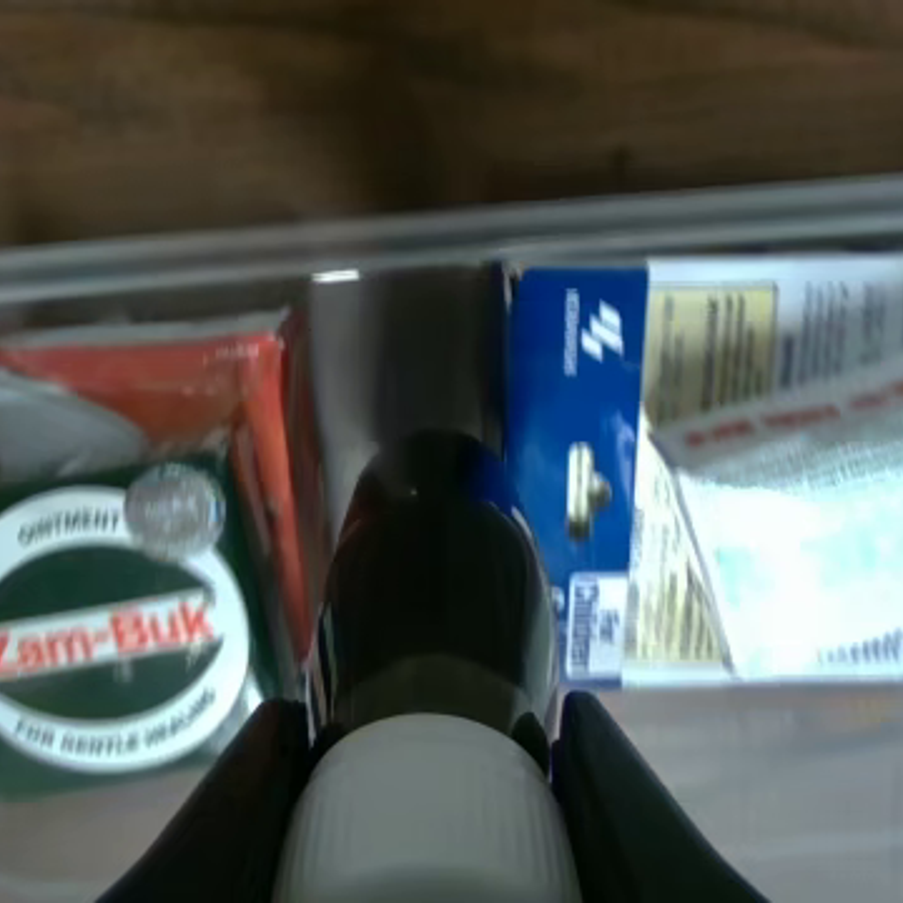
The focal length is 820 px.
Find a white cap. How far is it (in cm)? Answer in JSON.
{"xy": [430, 823], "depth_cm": 6.8}
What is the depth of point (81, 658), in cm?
15.1
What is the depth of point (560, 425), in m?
0.177
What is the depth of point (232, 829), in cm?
6.6
